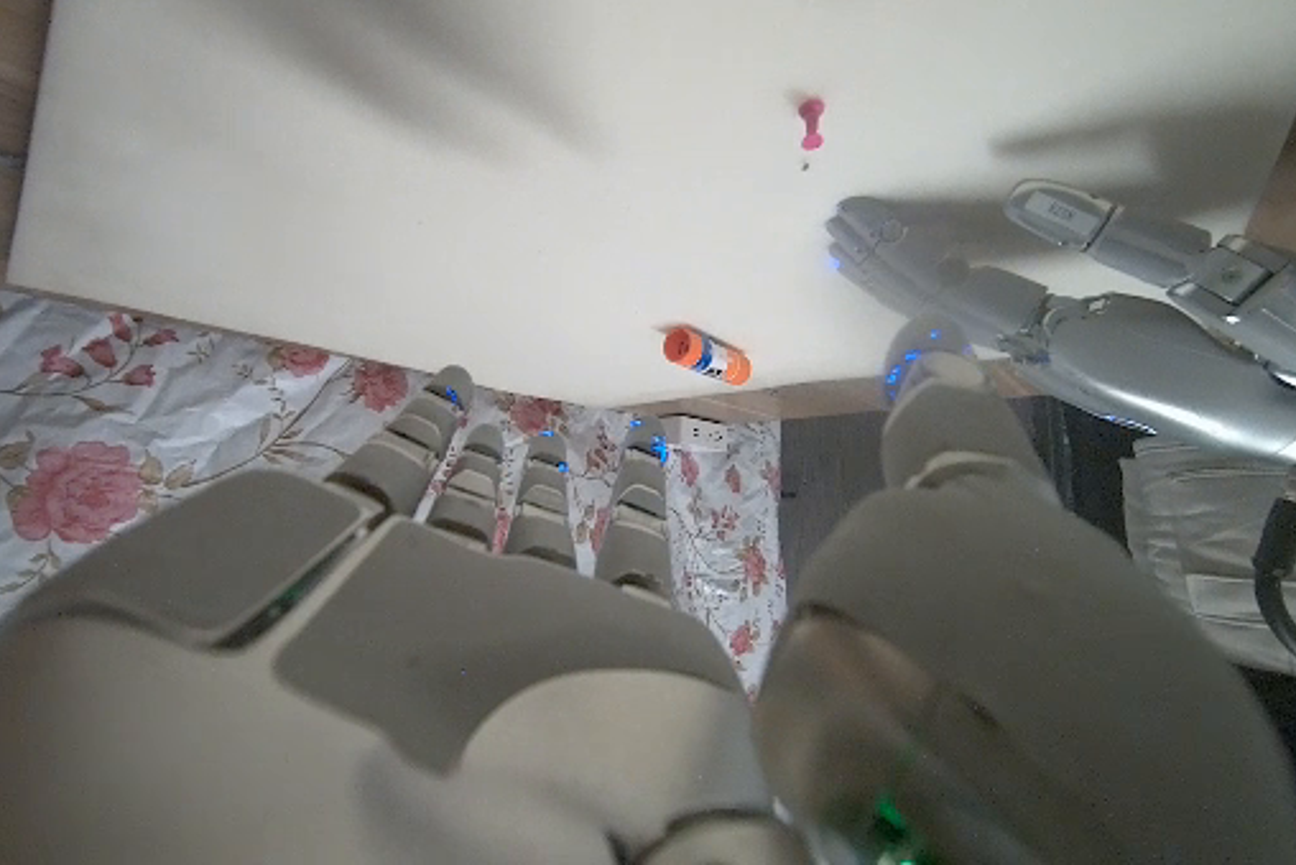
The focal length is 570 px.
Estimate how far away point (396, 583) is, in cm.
6.5
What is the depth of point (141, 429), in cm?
50.5
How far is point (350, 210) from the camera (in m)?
0.279
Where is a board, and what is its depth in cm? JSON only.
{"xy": [537, 123], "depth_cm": 21.3}
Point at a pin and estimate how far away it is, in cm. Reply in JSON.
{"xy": [812, 123], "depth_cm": 20.5}
